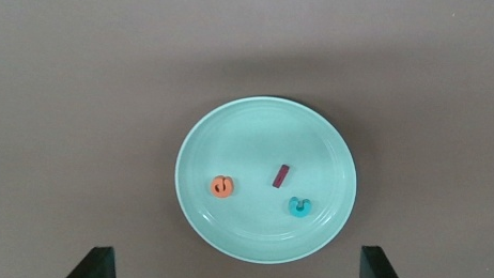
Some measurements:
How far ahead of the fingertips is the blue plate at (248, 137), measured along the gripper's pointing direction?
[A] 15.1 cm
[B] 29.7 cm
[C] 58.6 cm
B

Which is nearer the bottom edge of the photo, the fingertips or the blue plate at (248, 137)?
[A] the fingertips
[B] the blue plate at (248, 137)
A

